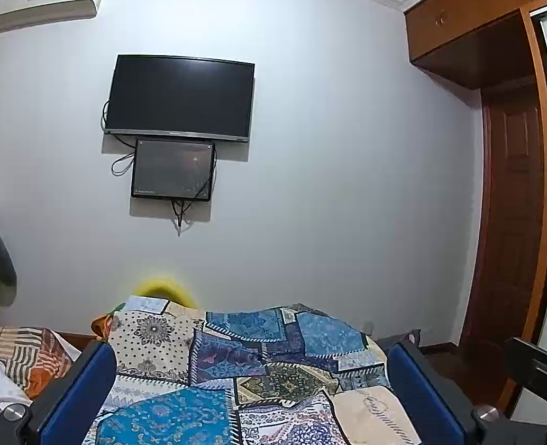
<question>Can you tell if the point at 267,55 is more than 2.6 ft away from the camera?
A) Yes
B) No</question>
<answer>A</answer>
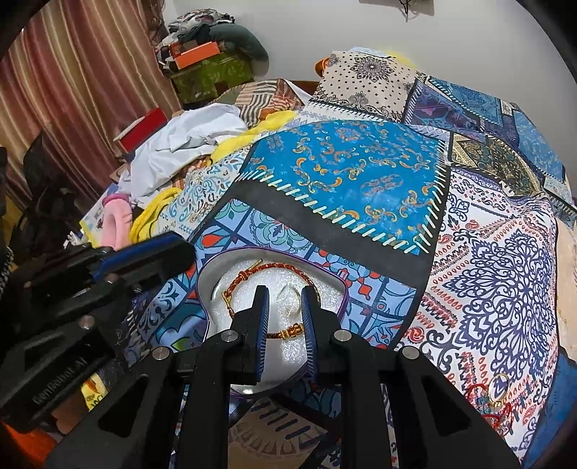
<question>Can you tell if the point at 340,353 is more than 0.16 ft away from the camera?
A) No
B) Yes</question>
<answer>B</answer>
